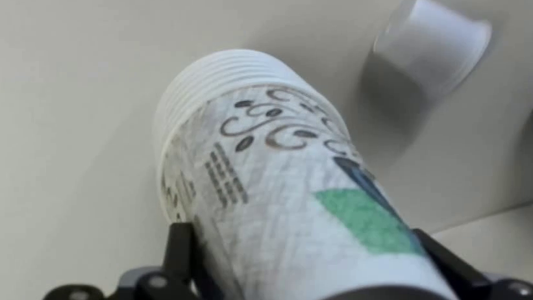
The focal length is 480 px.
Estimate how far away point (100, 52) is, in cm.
27.5
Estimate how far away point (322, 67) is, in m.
0.298
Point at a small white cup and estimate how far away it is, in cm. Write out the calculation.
Pixel: (431, 43)
Endpoints: (396, 10), (471, 70)
Apparent size = √((471 − 396)² + (70 − 10)²) = 96 px
Real size ≈ 5.5 cm
Depth = focal length × real size / apparent size = 480 × 5.5 / 96 = 27.5 cm
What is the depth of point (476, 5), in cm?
30.0
